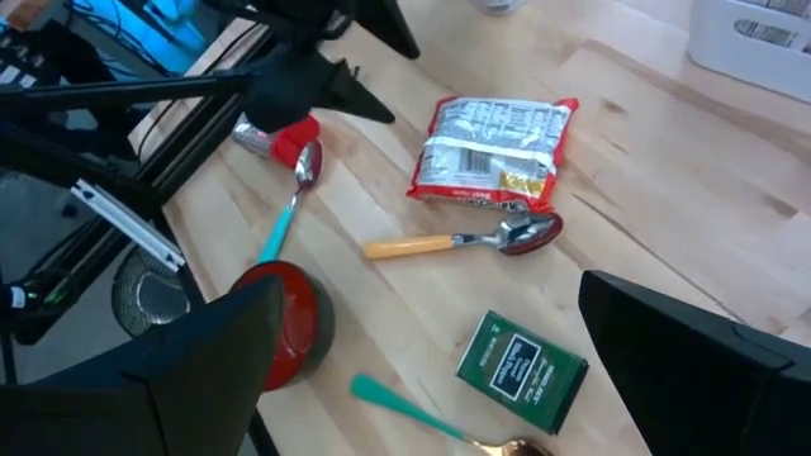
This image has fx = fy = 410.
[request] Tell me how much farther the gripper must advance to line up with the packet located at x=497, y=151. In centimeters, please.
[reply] 26.0 centimeters
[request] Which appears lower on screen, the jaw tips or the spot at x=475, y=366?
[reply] The spot at x=475, y=366
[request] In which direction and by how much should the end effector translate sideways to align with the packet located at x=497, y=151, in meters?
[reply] 0.070 meters to the right
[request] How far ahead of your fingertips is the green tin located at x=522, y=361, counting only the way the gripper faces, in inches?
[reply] 6.0 inches
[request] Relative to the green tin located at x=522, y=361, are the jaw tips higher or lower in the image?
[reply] Higher
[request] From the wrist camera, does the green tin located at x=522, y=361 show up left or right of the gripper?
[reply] Right
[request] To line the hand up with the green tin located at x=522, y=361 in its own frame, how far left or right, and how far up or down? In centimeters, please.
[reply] 7.7 centimeters to the right and 14.4 centimeters down
